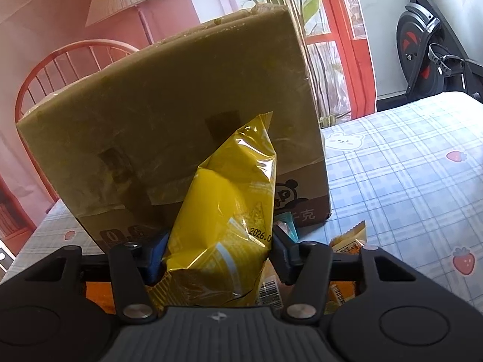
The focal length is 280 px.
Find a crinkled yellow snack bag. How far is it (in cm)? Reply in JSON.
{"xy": [220, 238], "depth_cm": 11.3}
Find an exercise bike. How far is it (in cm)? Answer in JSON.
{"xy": [435, 63], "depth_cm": 65.5}
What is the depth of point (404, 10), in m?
1.164
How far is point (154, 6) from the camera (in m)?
0.502
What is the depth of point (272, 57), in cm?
19.9
